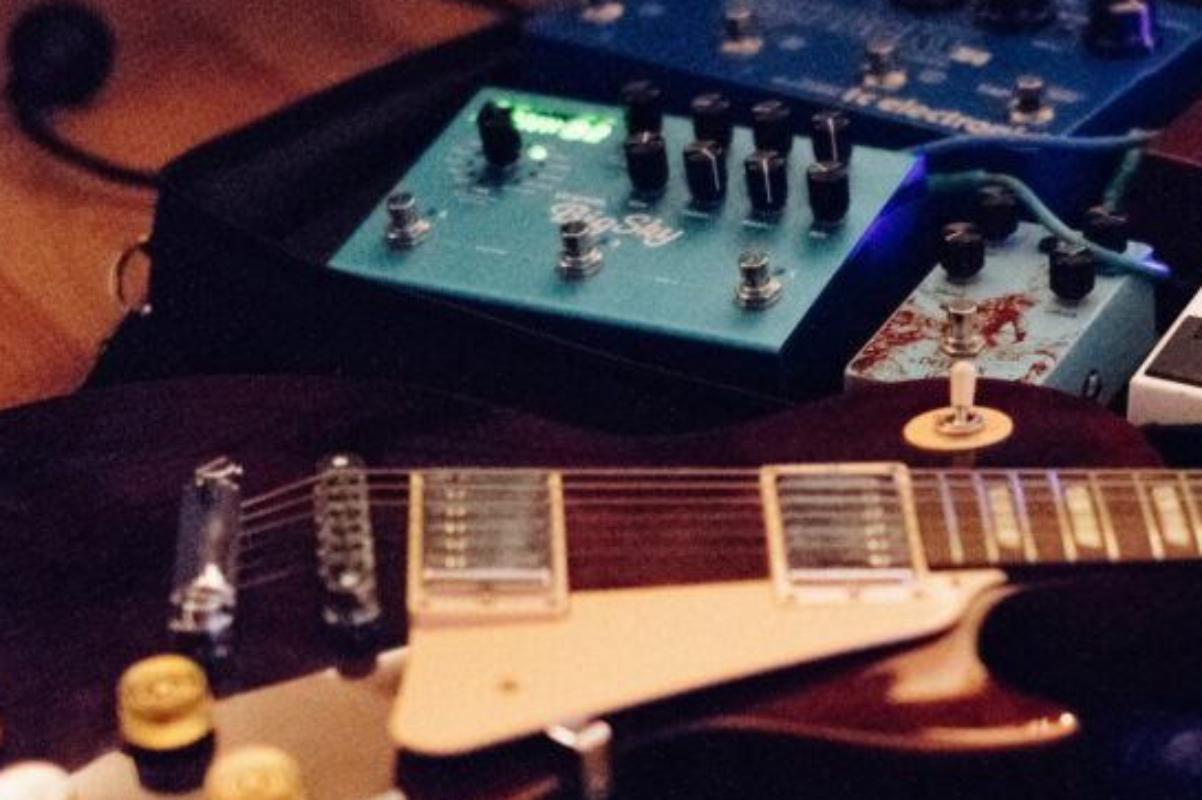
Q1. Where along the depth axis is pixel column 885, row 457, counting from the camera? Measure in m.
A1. about 1.115 meters

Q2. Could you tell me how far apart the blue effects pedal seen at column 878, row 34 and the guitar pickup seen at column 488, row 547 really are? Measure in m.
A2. about 0.408 meters

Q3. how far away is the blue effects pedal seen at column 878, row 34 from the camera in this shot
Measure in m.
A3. about 1.405 meters

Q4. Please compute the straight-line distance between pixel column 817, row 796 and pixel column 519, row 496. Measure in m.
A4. about 0.121 meters

